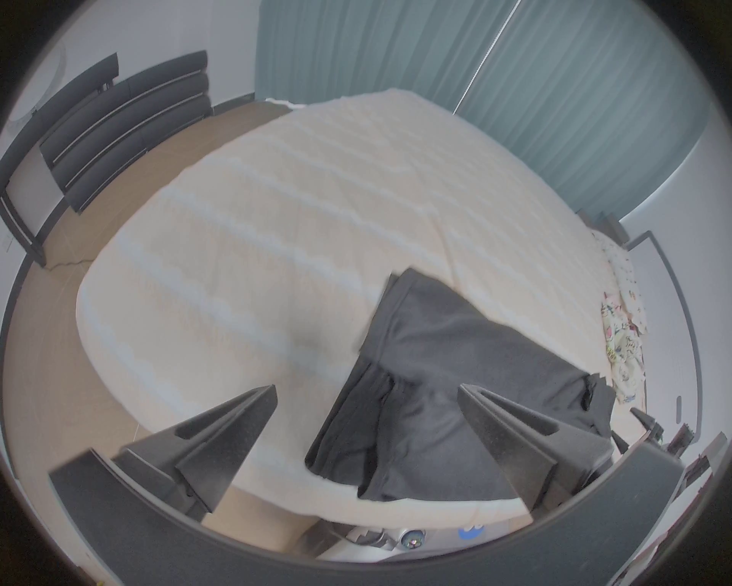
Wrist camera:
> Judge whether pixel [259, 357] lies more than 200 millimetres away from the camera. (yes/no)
No
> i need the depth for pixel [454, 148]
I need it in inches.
Approx. 17.1 inches
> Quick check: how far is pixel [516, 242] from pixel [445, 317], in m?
Approx. 0.269 metres
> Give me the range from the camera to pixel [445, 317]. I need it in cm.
Approx. 18.0 centimetres
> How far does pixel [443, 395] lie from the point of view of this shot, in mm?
Approx. 154 millimetres
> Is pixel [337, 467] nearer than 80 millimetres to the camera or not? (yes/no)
No
